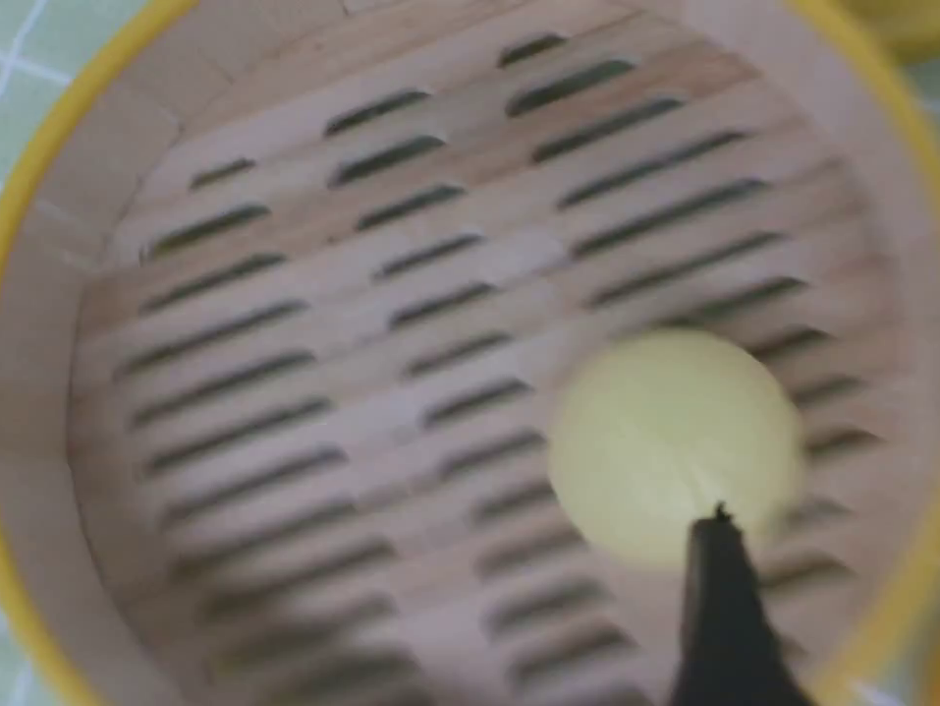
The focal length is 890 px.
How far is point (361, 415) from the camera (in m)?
0.23
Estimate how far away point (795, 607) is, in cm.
20.3
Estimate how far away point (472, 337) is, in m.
0.23
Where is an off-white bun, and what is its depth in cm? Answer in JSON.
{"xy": [677, 426], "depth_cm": 18.9}
